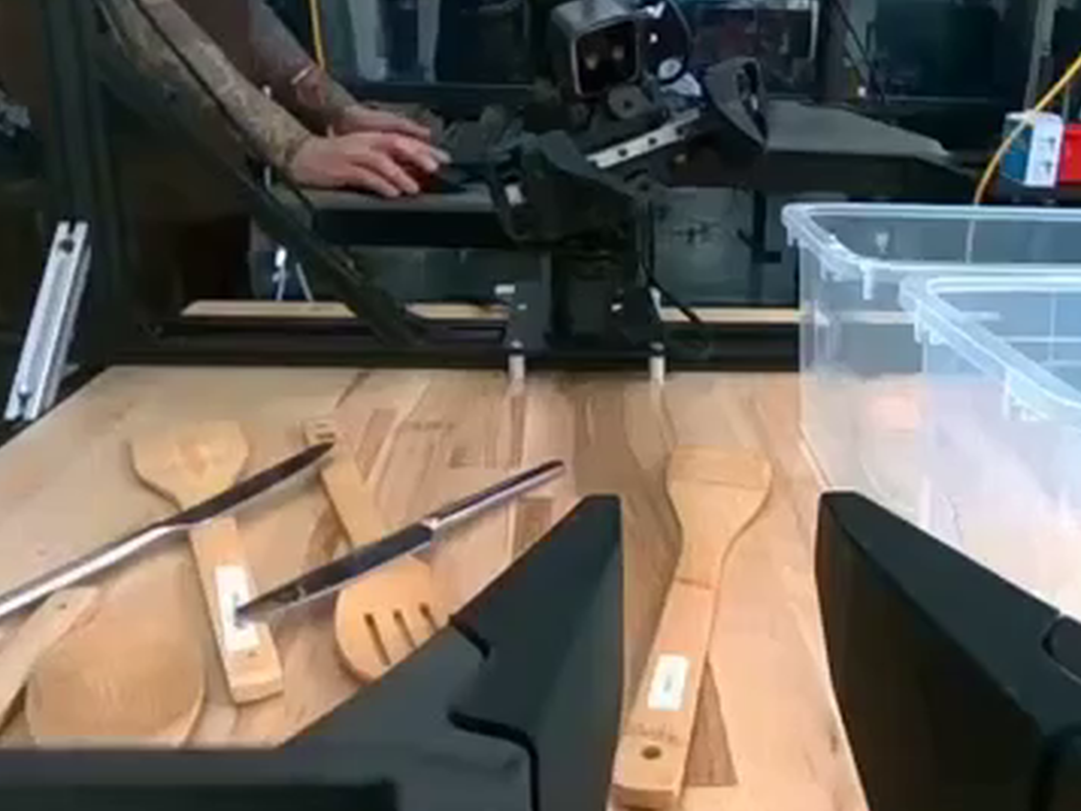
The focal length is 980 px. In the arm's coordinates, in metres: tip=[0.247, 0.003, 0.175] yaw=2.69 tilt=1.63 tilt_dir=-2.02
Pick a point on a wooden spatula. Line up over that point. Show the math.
Wooden spatula: at (682, 615)
Where the gripper would land: below the picture
Gap right in the picture: about 0.010 m
Gap up in the picture: about 0.291 m
Picture right, in the arm's axes = (cos(yaw), sin(yaw)) = (cos(2.69), sin(2.69)) = (-0.900, 0.436)
Picture up, in the arm's axes = (-sin(yaw), cos(yaw)) = (-0.436, -0.900)
Move = gap right * picture right + gap up * picture up = 0.010 * (-0.900, 0.436) + 0.291 * (-0.436, -0.900) = (-0.136, -0.258) m
Goal = tip + move = (0.247, 0.003) + (-0.136, -0.258) = (0.111, -0.255) m
Distance to move = sqrt((-0.136)^2 + (-0.258)^2) = 0.292 m
Lined up before the move (within 0.02 m)? 0.292 >= 0.02, so no
